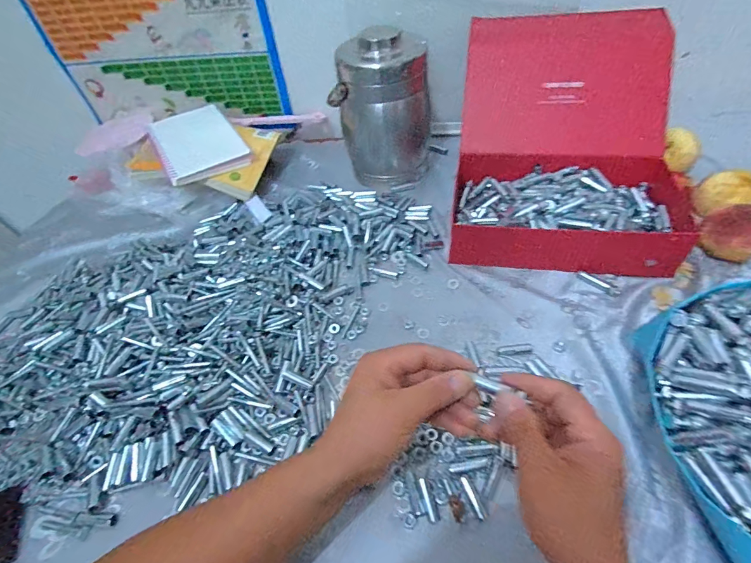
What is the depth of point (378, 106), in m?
0.592
